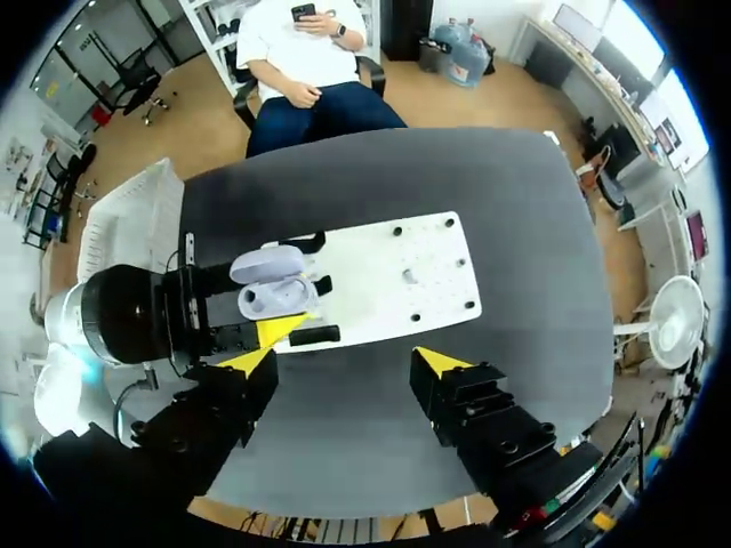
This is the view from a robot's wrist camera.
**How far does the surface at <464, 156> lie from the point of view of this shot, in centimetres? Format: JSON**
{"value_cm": 36}

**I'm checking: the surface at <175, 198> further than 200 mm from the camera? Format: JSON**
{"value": true}

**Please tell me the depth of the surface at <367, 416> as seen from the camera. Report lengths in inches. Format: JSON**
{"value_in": 11}

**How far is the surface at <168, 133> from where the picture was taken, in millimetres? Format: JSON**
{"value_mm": 1463}

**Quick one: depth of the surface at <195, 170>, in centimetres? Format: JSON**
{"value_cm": 132}

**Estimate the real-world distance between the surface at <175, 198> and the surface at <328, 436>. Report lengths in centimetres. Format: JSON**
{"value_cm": 49}

